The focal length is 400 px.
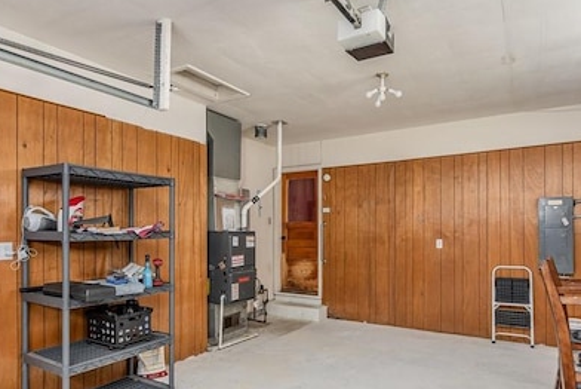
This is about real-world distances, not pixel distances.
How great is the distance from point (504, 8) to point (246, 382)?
3424 mm

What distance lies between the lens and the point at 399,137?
5.64 m

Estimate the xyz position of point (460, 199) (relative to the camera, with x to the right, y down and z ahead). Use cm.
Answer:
(222, 8, 505)

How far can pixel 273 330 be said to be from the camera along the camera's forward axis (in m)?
5.20

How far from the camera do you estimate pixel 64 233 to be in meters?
2.60

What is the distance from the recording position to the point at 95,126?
11.3 ft

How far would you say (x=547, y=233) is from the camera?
4407mm

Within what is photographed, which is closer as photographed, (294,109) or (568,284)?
(568,284)

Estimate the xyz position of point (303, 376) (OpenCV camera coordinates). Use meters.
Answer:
(0.12, 1.66, 3.47)

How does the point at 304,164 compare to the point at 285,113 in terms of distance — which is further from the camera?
the point at 304,164

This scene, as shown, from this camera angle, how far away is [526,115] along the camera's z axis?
15.5ft

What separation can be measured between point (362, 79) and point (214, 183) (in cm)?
207

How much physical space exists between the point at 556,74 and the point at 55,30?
4.20m

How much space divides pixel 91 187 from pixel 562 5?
12.0ft

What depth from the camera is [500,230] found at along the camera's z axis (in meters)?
4.74

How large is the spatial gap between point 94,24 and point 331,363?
11.4 ft

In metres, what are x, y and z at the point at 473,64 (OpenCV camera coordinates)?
(1.60, -1.11, 3.48)

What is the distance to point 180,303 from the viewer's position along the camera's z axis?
406 cm

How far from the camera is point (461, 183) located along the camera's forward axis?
5054 millimetres

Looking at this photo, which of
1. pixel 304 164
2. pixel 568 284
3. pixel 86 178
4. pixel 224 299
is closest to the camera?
pixel 568 284

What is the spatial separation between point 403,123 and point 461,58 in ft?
6.52

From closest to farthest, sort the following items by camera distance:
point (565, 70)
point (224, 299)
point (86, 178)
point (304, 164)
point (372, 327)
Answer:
point (86, 178) < point (565, 70) < point (224, 299) < point (372, 327) < point (304, 164)
